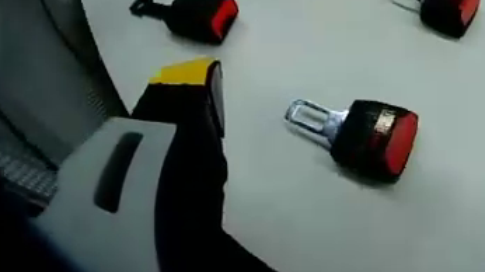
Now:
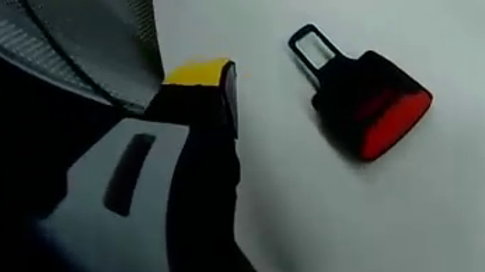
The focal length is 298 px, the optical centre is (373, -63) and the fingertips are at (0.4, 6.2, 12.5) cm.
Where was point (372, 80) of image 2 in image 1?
[371, 120]
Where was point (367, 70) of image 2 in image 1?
[364, 115]
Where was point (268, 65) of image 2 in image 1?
[275, 142]
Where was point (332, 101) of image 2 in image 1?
[345, 147]
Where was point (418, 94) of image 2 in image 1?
[408, 115]
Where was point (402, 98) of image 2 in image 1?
[400, 121]
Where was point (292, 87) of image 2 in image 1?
[305, 153]
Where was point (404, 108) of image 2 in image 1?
[404, 128]
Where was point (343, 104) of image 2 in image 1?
[356, 144]
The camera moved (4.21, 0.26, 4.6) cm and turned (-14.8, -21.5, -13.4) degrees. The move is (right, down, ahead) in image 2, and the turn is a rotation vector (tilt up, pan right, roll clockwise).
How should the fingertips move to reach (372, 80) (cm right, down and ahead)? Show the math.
In image 1: (371, 120)
Lens distortion: too large to triangulate
Depth by eye ≈ 14.2 cm
Right of the camera ≈ -0.1 cm
Down from the camera ≈ 7.4 cm
From the fingertips = (right, down, depth) - fingertips = (-0.1, 7.4, 14.2) - (0.4, 6.2, 12.5) = (-0.5, 1.2, 1.7) cm
Between the fingers? no
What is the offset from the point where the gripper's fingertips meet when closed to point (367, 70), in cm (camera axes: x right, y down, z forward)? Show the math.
In image 1: (364, 115)
Lens distortion: too large to triangulate
Depth by eye ≈ 14.7 cm
Right of the camera ≈ -0.3 cm
Down from the camera ≈ 7.1 cm
From the fingertips = (right, down, depth) - fingertips = (-0.3, 7.1, 14.7) - (0.4, 6.2, 12.5) = (-0.7, 0.9, 2.2) cm
Between the fingers? no
